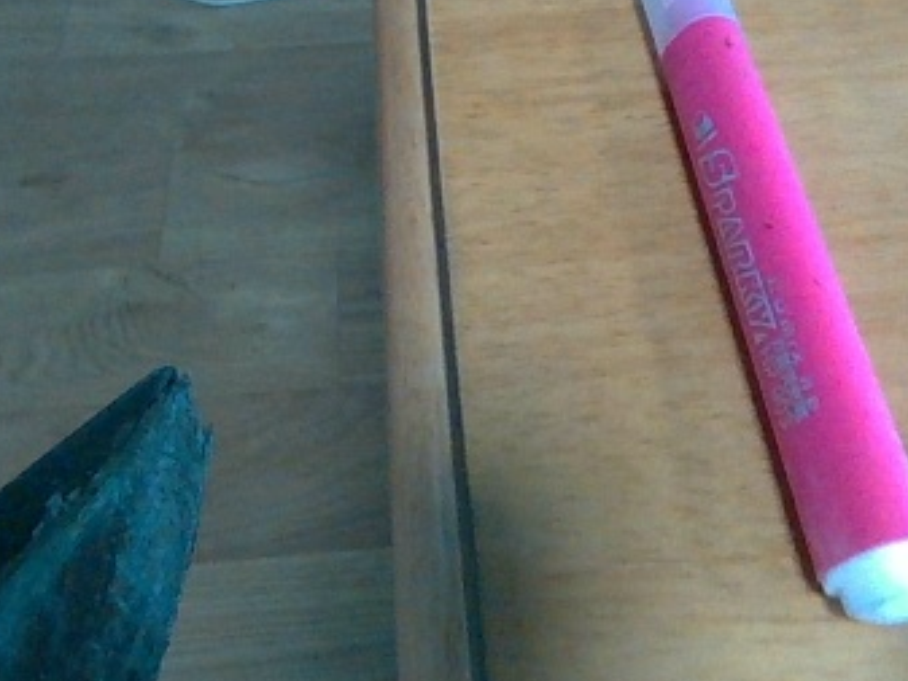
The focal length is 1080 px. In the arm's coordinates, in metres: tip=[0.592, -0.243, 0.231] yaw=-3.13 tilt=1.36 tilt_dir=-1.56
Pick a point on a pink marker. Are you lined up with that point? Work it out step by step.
Pink marker: pixel (782, 275)
Spot straight below the gripper: (591, 647)
Offset right in the image ≈ 0.028 m
Offset up in the image ≈ 0.046 m
Image right, in the arm's axes = (cos(yaw), sin(yaw)) = (cos(-3.13), sin(-3.13)) = (-1.000, -0.012)
Image up, in the arm's axes = (-sin(yaw), cos(yaw)) = (0.012, -1.000)
Move = offset right · image right + offset up · image up = 0.028 · (-1.000, -0.012) + 0.046 · (0.012, -1.000) = (-0.027, -0.046) m
New position = tip + move = (0.592, -0.243) + (-0.027, -0.046) = (0.565, -0.289) m
Distance to move = √((-0.027)² + (-0.046)²) = 0.053 m
Lined up (within 0.02 m)? 0.053 ≥ 0.02, so no
